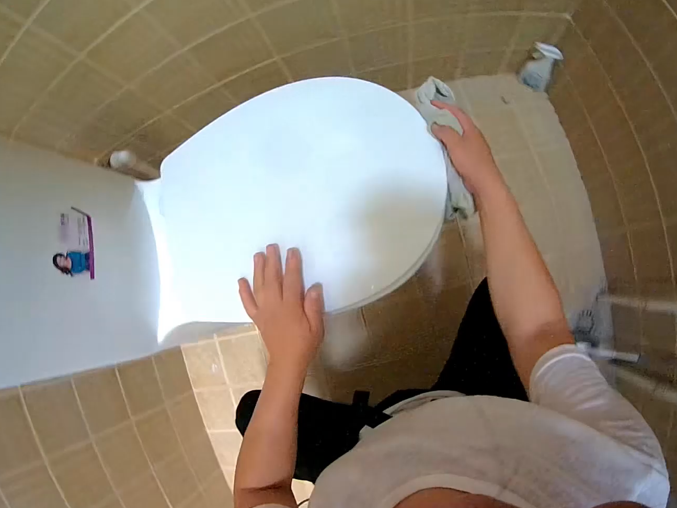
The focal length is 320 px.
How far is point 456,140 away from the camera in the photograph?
380 mm

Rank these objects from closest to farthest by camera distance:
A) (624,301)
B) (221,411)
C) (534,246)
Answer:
(534,246), (624,301), (221,411)

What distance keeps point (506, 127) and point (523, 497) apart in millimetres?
928

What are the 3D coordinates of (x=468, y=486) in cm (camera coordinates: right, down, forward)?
(10.6, 18.7, 19.3)

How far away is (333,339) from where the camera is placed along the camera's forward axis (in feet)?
2.760

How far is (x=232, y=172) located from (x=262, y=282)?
0.175 meters

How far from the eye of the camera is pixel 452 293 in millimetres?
787

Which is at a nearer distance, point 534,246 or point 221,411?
point 534,246

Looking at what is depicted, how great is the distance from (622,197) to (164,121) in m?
1.192

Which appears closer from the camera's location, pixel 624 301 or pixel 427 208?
pixel 427 208

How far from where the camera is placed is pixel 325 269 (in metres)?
0.421

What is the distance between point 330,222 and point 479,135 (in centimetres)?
23.3

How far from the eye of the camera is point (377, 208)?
412mm

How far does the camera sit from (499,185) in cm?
35.7

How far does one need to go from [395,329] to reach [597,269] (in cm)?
64.2

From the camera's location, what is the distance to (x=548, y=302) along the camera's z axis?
0.317 meters

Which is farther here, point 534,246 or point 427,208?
point 427,208

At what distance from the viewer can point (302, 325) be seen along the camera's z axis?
1.248 feet

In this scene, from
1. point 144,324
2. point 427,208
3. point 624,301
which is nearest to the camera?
point 427,208

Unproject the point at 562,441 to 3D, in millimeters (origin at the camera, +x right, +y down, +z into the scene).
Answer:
(176, 145, 173)

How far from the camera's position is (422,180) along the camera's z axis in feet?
1.330

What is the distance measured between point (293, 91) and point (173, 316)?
1.360 ft

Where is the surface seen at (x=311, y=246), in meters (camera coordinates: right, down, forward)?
(-0.036, -0.010, 0.423)
